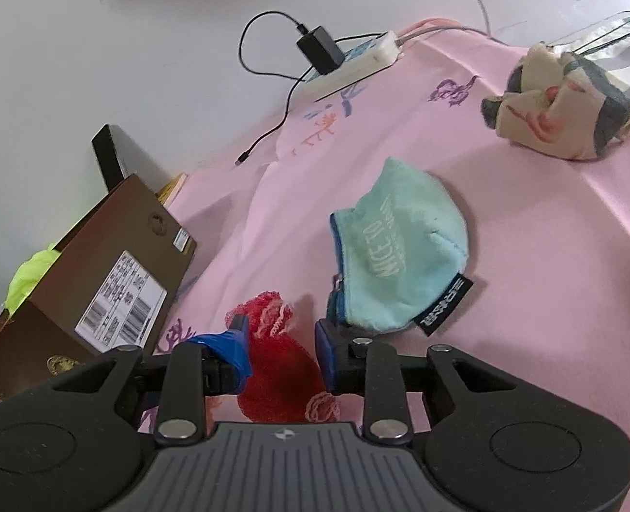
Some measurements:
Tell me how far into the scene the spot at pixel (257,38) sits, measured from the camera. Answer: 21.9in
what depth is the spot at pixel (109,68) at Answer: 22.6in
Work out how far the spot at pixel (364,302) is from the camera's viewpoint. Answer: 6.5in
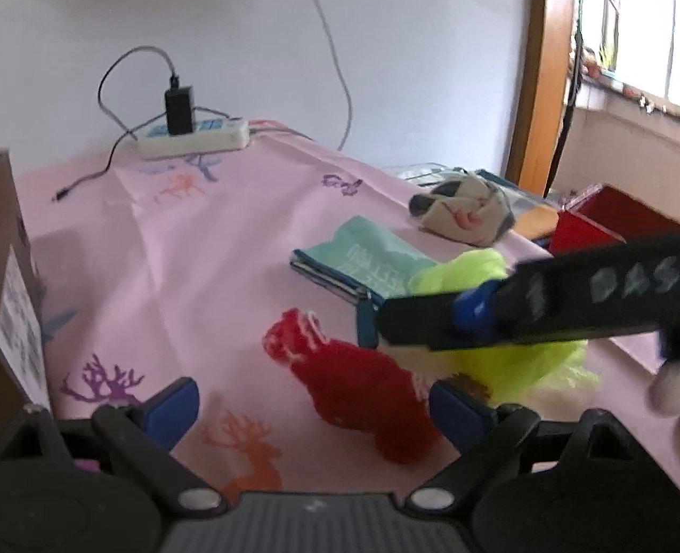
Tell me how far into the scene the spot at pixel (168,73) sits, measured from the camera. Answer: 21.6in
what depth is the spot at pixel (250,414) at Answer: 6.9in
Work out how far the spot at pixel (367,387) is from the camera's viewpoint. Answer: 6.3in
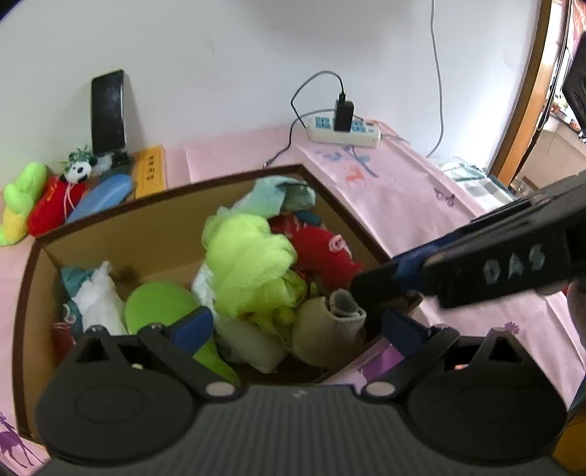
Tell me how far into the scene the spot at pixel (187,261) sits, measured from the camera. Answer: 12.6in
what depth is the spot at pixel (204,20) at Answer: 14.5in
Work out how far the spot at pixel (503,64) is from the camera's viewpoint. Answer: 28.6in
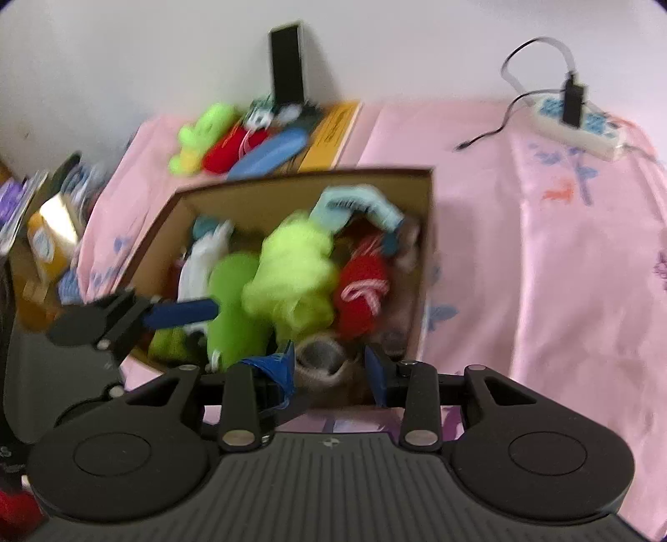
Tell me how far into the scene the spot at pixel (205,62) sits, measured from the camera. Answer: 21.1in
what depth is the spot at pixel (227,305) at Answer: 11.3in
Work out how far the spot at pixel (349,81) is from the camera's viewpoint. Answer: 20.8in
